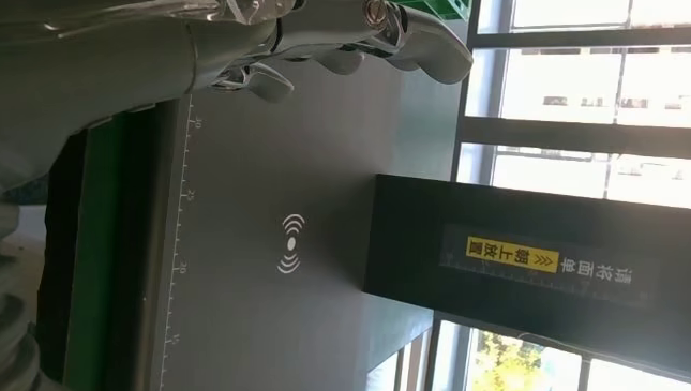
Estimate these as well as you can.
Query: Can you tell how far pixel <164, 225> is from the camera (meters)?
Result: 0.266
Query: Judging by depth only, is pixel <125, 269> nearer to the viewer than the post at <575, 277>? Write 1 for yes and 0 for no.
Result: 1
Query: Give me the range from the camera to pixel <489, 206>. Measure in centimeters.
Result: 44.9
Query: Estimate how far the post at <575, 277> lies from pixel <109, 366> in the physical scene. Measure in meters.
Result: 0.370
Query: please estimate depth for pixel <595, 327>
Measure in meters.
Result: 0.400
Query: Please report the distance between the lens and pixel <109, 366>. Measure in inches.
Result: 10.8
